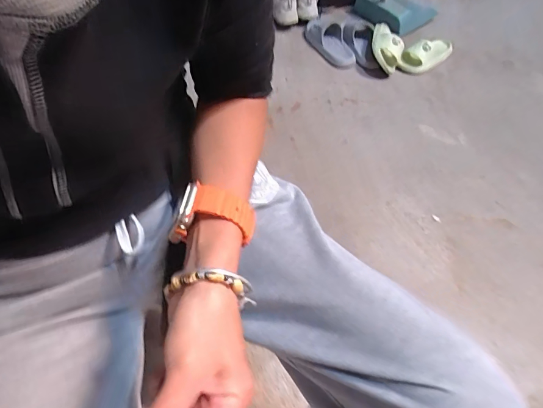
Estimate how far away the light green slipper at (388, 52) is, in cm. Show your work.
Edge pixels: (388, 26), (388, 75)
Physical size across the view: about 16.0 cm
Size in pixels = 75 - 26 = 49 px
Focal length: about 370 px
Distance from the camera = focal length * physical size / size in pixels = 370 * 16.0 / 49 = 120.8 cm
